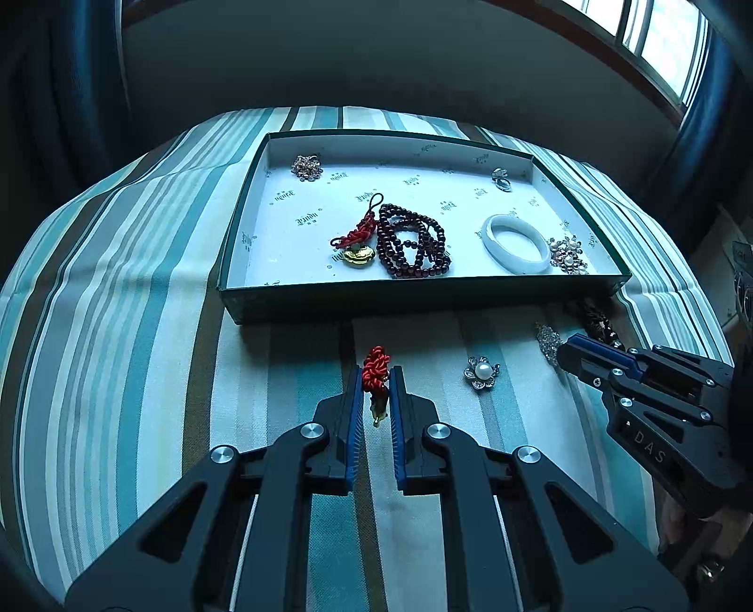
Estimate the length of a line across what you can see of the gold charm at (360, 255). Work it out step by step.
Actual size ~ 2.2 cm
Edge pixels: (343, 259), (375, 253)
Size in the image = sqrt((375 - 343)**2 + (259 - 253)**2) = 33 px
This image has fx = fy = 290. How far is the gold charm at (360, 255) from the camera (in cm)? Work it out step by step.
Depth = focal length * actual size / size in the image = 290 * 2.2 / 33 = 19.3 cm
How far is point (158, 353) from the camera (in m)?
0.14
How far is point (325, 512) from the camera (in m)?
0.11
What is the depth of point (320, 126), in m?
0.38
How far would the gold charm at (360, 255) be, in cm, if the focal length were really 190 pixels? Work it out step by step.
Depth = focal length * actual size / size in the image = 190 * 2.2 / 33 = 12.7 cm
